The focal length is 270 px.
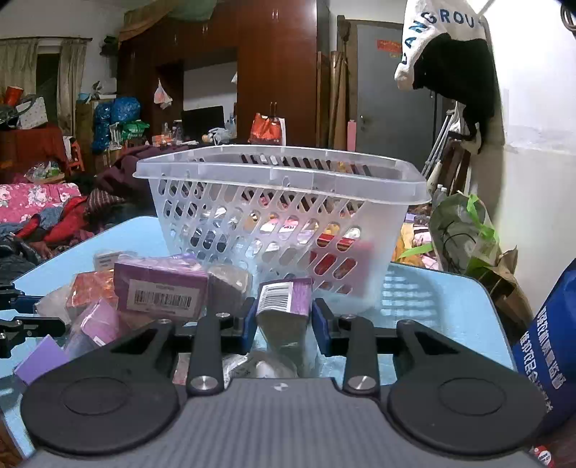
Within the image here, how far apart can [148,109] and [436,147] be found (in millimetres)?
3117

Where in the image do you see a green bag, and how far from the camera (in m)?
(460, 234), 0.808 m

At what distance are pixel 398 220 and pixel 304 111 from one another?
228.8 cm

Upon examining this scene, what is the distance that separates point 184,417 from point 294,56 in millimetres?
2577

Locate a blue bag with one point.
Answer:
(547, 341)

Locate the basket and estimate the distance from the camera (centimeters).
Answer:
(288, 172), 18.7 centimeters

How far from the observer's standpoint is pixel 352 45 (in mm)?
2116

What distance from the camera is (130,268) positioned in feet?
0.461

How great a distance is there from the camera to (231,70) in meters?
2.635

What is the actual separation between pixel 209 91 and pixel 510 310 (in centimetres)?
342.8

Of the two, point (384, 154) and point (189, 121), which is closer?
point (384, 154)

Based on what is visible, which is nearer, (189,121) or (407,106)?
(407,106)

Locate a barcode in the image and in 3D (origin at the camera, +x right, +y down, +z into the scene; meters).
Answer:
(284, 299), at (-0.001, 0.028, 0.126)

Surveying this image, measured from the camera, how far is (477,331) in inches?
8.16

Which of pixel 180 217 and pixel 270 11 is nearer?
pixel 180 217

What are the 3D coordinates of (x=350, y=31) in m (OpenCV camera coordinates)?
(0.674, -2.166, 2.096)

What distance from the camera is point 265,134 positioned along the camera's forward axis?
2.296 m

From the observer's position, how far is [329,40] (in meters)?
2.177

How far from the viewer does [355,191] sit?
17.5 cm

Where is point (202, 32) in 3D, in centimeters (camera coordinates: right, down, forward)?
(-89.1, -221.5, 211.7)

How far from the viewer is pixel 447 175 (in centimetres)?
139.1
